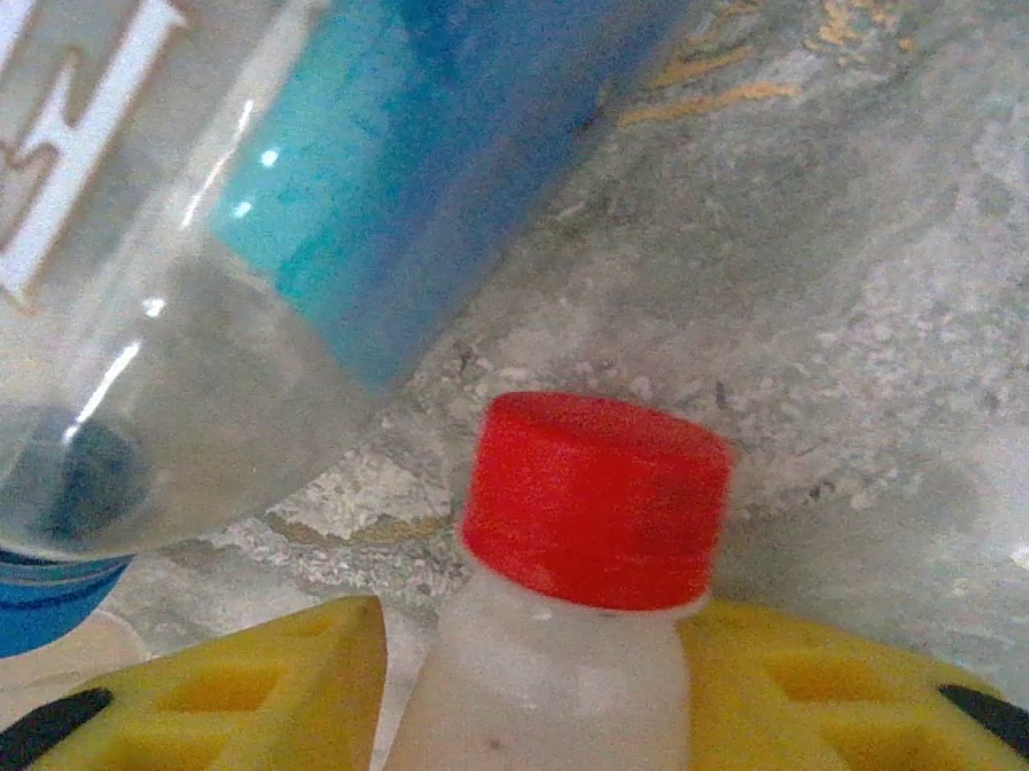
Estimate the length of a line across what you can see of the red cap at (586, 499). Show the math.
Physical size: about 2.9 cm
Edge pixels: (473, 477), (717, 526)
Size in the image = sqrt((717 - 473)^2 + (526 - 477)^2) = 249 px
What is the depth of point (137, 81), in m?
0.040
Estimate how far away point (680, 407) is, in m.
0.086
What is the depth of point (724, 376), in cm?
8.4
